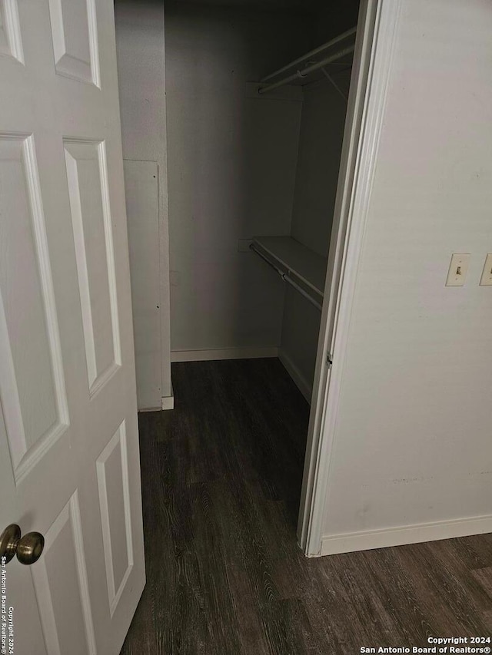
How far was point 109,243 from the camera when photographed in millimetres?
1105

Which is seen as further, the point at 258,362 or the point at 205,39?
the point at 258,362

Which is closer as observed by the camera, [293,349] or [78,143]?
[78,143]

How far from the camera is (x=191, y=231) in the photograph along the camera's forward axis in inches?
124

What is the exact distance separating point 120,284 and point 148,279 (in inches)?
53.3

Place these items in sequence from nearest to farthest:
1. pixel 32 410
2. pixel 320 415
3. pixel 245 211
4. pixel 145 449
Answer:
pixel 32 410, pixel 320 415, pixel 145 449, pixel 245 211

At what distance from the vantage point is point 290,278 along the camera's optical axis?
8.61ft

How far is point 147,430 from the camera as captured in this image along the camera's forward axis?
2.61 m

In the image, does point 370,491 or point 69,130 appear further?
point 370,491

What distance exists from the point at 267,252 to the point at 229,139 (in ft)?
2.64

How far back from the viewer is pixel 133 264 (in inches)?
97.7

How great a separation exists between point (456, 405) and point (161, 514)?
1.34 meters

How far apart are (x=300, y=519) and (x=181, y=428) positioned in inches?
39.1

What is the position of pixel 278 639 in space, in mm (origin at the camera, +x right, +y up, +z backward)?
(111, -1059, -1528)

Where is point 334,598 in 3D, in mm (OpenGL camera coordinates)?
(332, -1015, -1686)

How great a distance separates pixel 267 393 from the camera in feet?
10.1

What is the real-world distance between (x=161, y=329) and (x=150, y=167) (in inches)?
35.3

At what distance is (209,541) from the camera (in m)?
1.90

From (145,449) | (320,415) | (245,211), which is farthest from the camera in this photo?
(245,211)

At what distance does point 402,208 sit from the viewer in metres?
1.42

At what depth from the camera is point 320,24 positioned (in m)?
2.70

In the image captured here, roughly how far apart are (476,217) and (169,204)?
2.06 meters

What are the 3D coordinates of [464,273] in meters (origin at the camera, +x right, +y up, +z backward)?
(0.75, 0.19, -1.55)
